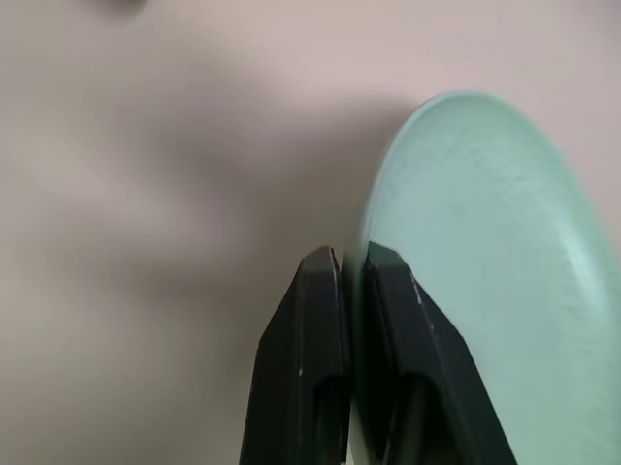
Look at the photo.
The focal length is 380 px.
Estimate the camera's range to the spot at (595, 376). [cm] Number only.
17.7
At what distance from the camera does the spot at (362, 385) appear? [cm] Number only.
7.0
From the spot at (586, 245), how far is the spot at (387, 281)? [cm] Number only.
17.9
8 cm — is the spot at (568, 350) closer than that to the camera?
no
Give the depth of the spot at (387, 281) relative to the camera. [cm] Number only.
7.2
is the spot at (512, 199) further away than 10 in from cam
no
